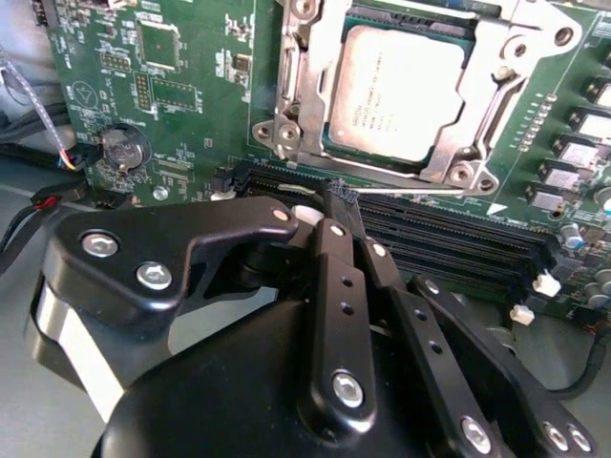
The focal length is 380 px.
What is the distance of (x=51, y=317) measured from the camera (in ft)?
0.247

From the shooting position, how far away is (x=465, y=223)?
16.3 centimetres

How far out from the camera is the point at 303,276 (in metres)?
0.106

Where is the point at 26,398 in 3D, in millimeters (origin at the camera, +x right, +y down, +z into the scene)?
(-97, 60, 130)

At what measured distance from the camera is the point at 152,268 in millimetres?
73

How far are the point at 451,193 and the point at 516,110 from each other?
1.52 inches

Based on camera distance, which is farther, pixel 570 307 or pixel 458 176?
pixel 570 307

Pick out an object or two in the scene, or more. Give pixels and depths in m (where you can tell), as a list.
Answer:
- thin bright wire rod [430,191]
- cpu cover [298,104]: 0.145 m
- green motherboard [191,94]: 0.158 m

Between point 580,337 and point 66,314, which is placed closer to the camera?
point 66,314

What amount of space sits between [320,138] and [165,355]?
0.104 m

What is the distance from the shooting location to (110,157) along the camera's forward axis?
18.0cm

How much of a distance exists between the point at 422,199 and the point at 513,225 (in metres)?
0.040

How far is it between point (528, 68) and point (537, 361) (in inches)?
5.07

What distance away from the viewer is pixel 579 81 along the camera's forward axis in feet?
0.404

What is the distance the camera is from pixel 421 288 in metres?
0.117

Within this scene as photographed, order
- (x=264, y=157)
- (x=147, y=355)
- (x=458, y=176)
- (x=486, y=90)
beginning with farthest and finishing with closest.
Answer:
1. (x=264, y=157)
2. (x=458, y=176)
3. (x=486, y=90)
4. (x=147, y=355)

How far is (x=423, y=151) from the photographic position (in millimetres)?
142

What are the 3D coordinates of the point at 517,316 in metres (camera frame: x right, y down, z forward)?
(0.095, 0.040, 0.167)
